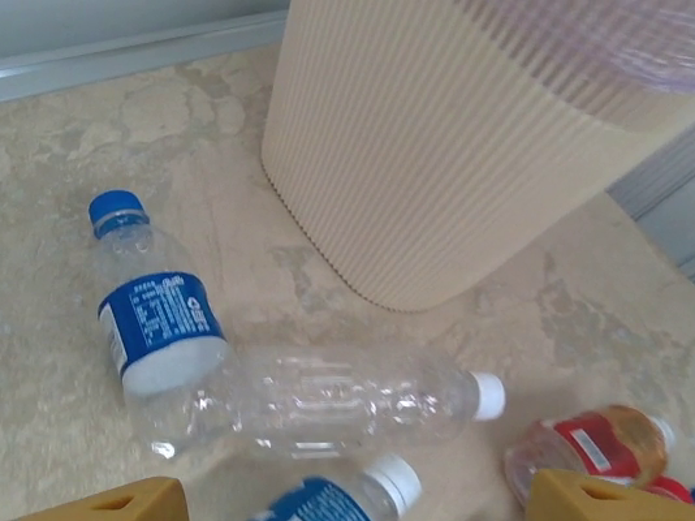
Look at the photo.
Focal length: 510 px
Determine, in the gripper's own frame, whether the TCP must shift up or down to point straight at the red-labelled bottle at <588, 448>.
Down.
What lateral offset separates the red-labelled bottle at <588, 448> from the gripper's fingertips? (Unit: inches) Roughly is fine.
Right by 6 inches.
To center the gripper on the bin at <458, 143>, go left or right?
Right.
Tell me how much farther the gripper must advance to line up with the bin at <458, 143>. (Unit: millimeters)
178 millimeters.
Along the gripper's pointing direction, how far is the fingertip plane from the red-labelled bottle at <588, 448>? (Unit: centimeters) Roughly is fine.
16 centimeters.
